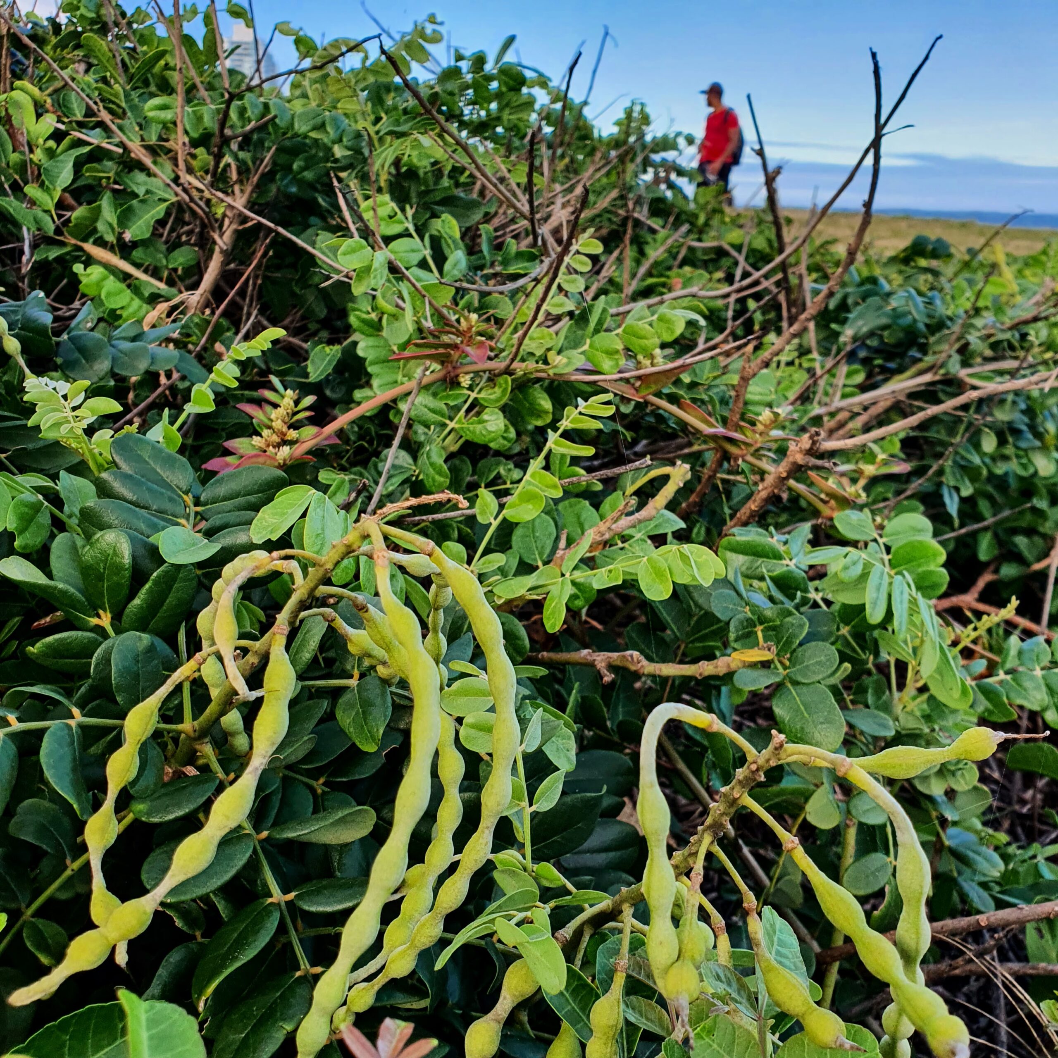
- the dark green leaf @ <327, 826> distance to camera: 307mm.
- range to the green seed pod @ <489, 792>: 266mm.
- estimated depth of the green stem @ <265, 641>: 279mm.
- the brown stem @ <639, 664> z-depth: 403mm.
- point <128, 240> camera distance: 555mm.
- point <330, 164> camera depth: 577mm.
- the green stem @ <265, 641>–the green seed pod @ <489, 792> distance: 67mm.
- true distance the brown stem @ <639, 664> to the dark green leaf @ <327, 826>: 138mm.
